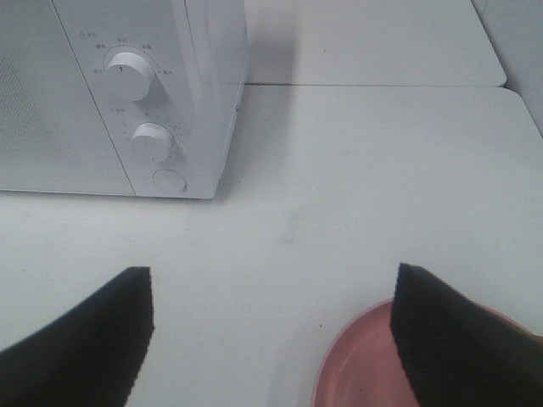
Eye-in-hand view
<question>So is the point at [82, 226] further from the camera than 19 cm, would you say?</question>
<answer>yes</answer>
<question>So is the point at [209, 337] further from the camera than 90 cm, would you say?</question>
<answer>no</answer>
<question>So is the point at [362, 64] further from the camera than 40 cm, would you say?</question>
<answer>yes</answer>
